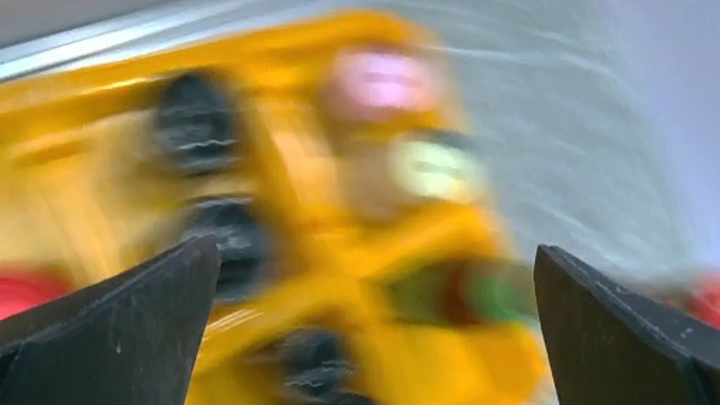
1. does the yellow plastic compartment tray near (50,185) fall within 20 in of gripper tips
Yes.
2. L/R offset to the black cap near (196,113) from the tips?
3.6 in left.
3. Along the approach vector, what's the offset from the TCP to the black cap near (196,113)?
4.4 in.
